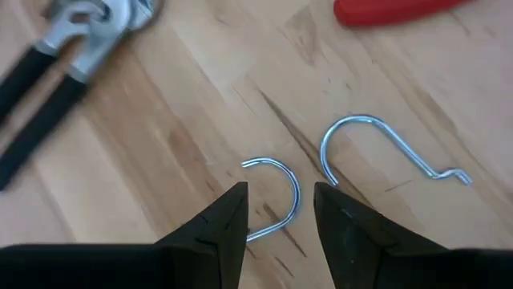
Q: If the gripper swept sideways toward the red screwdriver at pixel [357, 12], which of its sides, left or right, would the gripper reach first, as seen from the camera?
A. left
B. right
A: A. left
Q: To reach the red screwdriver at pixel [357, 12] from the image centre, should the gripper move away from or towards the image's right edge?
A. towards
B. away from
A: A. towards
